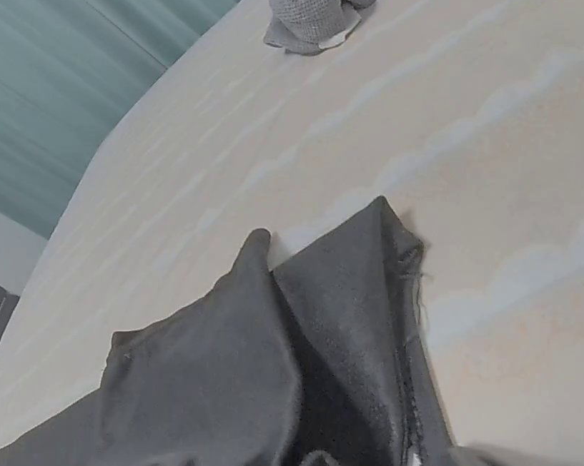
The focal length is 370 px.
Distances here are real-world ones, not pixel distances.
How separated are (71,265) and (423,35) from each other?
0.579 meters

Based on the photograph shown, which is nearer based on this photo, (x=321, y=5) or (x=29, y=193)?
(x=321, y=5)

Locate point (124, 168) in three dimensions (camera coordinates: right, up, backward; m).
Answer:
(-0.309, 0.123, -0.655)

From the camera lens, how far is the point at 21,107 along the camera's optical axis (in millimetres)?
1700

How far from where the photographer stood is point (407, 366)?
10.7 centimetres

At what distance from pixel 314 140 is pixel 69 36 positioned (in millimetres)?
1826

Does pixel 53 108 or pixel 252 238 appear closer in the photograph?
pixel 252 238

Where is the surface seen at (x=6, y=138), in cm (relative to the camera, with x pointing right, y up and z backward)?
(-165.5, 58.0, -182.6)

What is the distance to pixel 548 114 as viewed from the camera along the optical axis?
124 mm

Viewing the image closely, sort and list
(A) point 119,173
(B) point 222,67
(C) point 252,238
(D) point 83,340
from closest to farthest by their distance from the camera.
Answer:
(C) point 252,238 → (D) point 83,340 → (B) point 222,67 → (A) point 119,173

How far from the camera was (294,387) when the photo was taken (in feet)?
0.418

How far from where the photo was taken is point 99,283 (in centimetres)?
37.9

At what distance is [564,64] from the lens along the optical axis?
0.130 metres

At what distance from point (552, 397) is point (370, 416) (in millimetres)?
53

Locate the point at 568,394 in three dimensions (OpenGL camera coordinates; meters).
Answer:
(0.071, -0.040, -0.075)

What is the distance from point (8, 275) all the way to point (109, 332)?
2472 mm

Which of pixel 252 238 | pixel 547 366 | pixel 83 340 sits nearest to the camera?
pixel 547 366

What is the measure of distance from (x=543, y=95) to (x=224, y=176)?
0.226 metres

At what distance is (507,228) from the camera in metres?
0.113

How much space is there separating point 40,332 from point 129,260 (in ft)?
0.995

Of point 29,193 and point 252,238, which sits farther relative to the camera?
point 29,193

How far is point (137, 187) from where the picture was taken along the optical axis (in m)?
0.485

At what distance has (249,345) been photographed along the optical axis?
147mm
